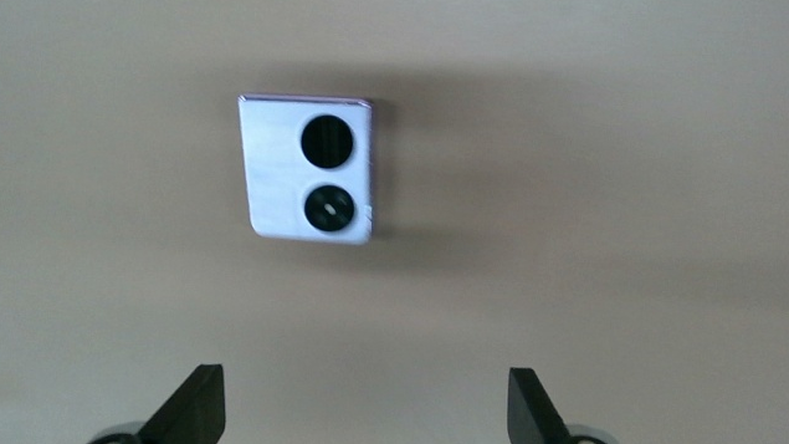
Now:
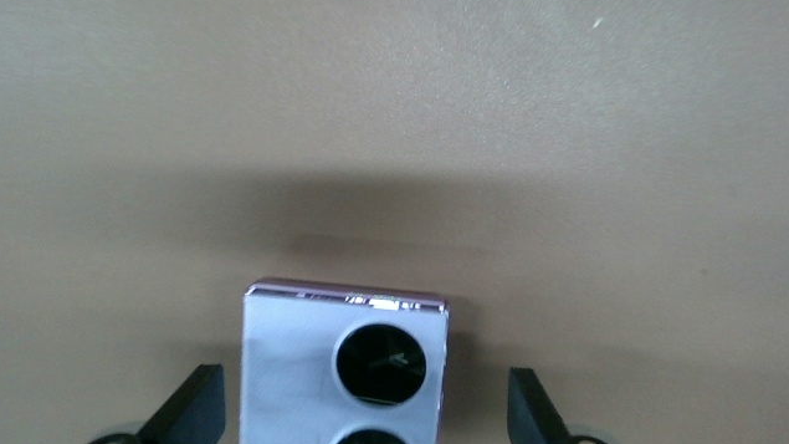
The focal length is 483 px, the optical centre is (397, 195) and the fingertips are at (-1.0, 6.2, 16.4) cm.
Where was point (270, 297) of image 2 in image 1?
[254, 102]
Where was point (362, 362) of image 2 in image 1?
[317, 143]
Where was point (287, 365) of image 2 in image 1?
[270, 145]
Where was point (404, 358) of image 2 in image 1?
[343, 139]
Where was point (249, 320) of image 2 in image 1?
[243, 117]
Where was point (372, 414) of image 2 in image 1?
[325, 175]
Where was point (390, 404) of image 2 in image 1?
[336, 169]
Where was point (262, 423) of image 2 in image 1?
[259, 184]
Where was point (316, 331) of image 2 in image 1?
[285, 121]
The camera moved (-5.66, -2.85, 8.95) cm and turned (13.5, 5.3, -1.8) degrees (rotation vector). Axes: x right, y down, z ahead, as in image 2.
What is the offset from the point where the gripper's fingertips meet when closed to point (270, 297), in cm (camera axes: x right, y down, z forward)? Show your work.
Match in image 1: (254, 102)
Lens distortion: small
Without the rotation = (254, 102) rotated by (-13.5, -5.3, 1.8) degrees = (208, 211)
Disparity in y = 211 - 297 = -86 px
Pixels from centre = 211 - 195 = 16 px
Depth = (focal length * move down - pixels from centre * move ahead) / disparity = (483 * (-2.85) - 16 * 8.95) / (-86) = (-1376.55 - 143.2) / (-86) = -1519.75 / (-86) = 17.7 cm
Right of the camera = (x - centre x) * depth / focal length = (270 - 397) * 17.7 / 483 = -4.7 cm
Down from the camera = (y - centre y) * depth / focal length = (297 - 195) * 17.7 / 483 = 3.7 cm
Offset = (right, down, depth) - fingertips = (-4.7, 3.7, 17.7) - (-1.0, 6.2, 16.4) = (-3.7, -2.5, 1.3) cm
Is that point where the fingertips would close? no
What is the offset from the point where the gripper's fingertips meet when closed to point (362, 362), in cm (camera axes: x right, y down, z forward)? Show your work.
Match in image 1: (317, 143)
Lens distortion: small
Without the rotation = (317, 143) rotated by (-13.5, -5.3, 1.8) degrees = (270, 254)
Disparity in y = 254 - 362 = -108 px
Pixels from centre = 254 - 195 = 59 px
Depth = (focal length * move down - pixels from centre * move ahead) / disparity = (483 * (-2.85) - 59 * 8.95) / (-108) = (-1376.55 - 528.05) / (-108) = -1904.6 / (-108) = 17.6 cm
Right of the camera = (x - centre x) * depth / focal length = (362 - 397) * 17.6 / 483 = -1.3 cm
Down from the camera = (y - centre y) * depth / focal length = (362 - 195) * 17.6 / 483 = 6.1 cm
Offset = (right, down, depth) - fingertips = (-1.3, 6.1, 17.6) - (-1.0, 6.2, 16.4) = (-0.3, -0.1, 1.2) cm
Is that point where the fingertips would close? maybe
